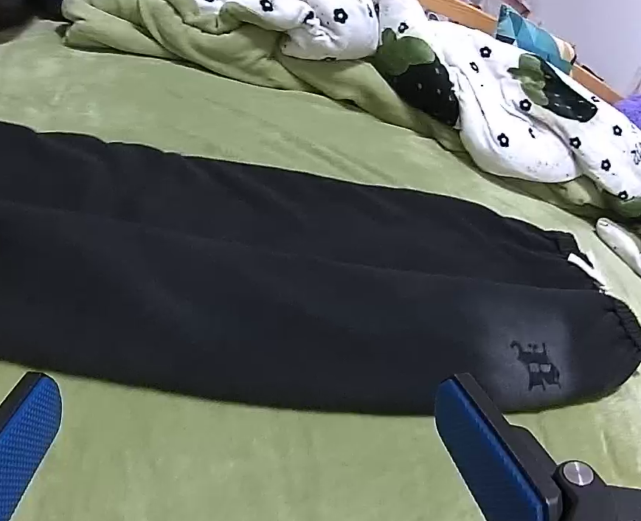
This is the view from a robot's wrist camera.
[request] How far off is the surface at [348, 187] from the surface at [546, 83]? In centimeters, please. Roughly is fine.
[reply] 59 cm
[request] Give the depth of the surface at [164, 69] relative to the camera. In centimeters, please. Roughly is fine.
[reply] 69 cm
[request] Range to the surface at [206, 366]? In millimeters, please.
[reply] 303 mm
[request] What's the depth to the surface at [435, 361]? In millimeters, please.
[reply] 377 mm
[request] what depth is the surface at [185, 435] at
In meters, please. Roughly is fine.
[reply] 0.27 m
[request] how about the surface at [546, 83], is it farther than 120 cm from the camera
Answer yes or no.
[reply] no
